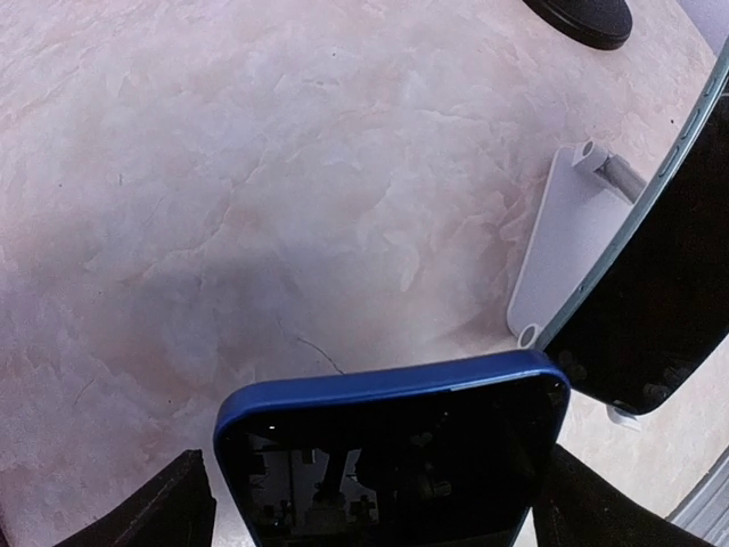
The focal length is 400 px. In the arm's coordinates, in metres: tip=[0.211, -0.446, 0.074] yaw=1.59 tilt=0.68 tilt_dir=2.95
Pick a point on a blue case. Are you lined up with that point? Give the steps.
Blue case: pixel (386, 456)
Where the gripper would land, going straight down: (370, 473)
Offset right in the image ≈ 0.000 m
Offset up in the image ≈ 0.011 m
Image right, in the arm's axes = (cos(yaw), sin(yaw)) = (cos(1.59), sin(1.59)) = (-0.019, 1.000)
Image up, in the arm's axes = (-sin(yaw), cos(yaw)) = (-1.000, -0.019)
Move = offset right × image right + offset up × image up = 0.000 × (-0.019, 1.000) + 0.011 × (-1.000, -0.019) = (-0.011, 0.000) m
Target = tip + move = (0.211, -0.446) + (-0.011, 0.000) = (0.200, -0.446) m
Distance to move = √((-0.011)² + 0.000²) = 0.011 m
Lined up (within 0.02 m)? 0.011 < 0.02, so yes
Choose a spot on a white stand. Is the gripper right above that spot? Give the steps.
White stand: pixel (564, 251)
Where the gripper would land, going straight down: (370, 473)
Offset right in the image ≈ 0.109 m
Offset up in the image ≈ 0.077 m
Image right, in the arm's axes = (cos(yaw), sin(yaw)) = (cos(1.59), sin(1.59)) = (-0.019, 1.000)
Image up, in the arm's axes = (-sin(yaw), cos(yaw)) = (-1.000, -0.019)
Move = offset right × image right + offset up × image up = 0.109 × (-0.019, 1.000) + 0.077 × (-1.000, -0.019) = (-0.079, 0.108) m
Target = tip + move = (0.211, -0.446) + (-0.079, 0.108) = (0.132, -0.338) m
Distance to move = √((-0.079)² + 0.108²) = 0.134 m
Lined up (within 0.02 m)? 0.134 ≥ 0.02, so no
